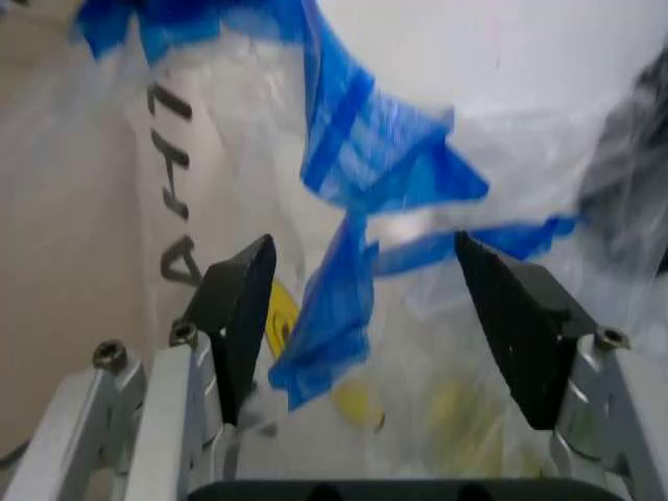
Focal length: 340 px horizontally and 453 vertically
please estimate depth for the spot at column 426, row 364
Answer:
Looks like 27.4 centimetres.
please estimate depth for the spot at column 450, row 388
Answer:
Looks like 25.7 centimetres.
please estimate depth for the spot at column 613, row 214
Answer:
Looks like 18.6 centimetres.
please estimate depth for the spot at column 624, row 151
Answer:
Looks like 18.4 centimetres.
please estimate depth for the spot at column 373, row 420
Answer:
Looks like 31.6 centimetres.
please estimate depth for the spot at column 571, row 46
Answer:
Looks like 22.7 centimetres.
